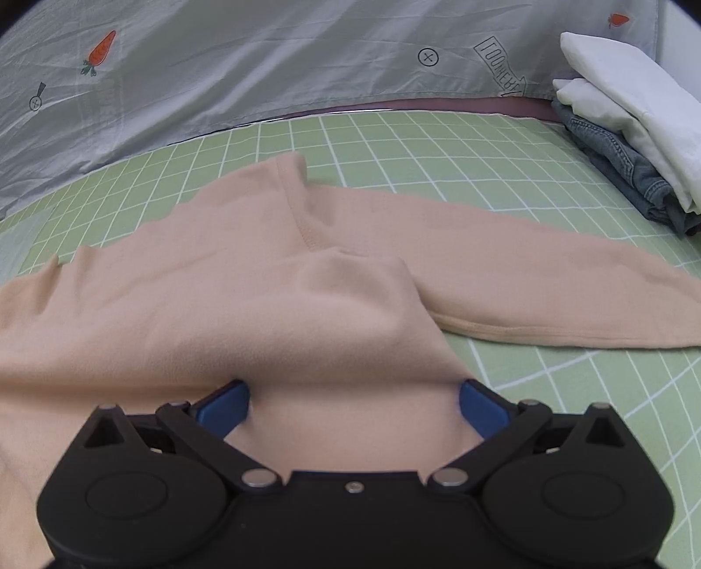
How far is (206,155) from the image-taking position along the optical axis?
0.312 metres

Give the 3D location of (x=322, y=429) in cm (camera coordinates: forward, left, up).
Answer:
(12.6, 1.4, -5.2)

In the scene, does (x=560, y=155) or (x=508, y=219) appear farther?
(x=560, y=155)

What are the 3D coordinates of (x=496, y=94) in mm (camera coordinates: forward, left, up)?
(385, -208, 314)

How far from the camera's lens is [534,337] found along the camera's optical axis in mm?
167

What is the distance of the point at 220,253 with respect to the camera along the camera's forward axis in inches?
7.28

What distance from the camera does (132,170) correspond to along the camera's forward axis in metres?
0.309

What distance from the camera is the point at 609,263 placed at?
0.203m

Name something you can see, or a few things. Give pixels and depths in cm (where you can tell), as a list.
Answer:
- green grid mat (438,145): 31.8 cm
- grey carrot-print sheet (263,66): 31.7 cm
- peach long-sleeved garment (246,280)

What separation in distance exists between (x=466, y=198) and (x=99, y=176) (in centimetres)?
45.6

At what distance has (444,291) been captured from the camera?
0.179 m

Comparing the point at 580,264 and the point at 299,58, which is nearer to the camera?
the point at 580,264

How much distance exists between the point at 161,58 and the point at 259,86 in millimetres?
146

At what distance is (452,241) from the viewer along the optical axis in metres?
0.213

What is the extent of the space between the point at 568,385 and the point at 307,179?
251mm

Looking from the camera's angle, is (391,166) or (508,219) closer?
(508,219)

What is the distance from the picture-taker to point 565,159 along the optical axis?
32.8 centimetres

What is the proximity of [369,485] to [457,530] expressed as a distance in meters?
0.019
